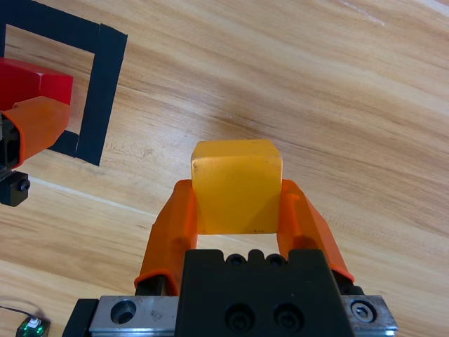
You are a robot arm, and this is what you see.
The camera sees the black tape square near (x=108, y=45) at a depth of 19.4 cm.
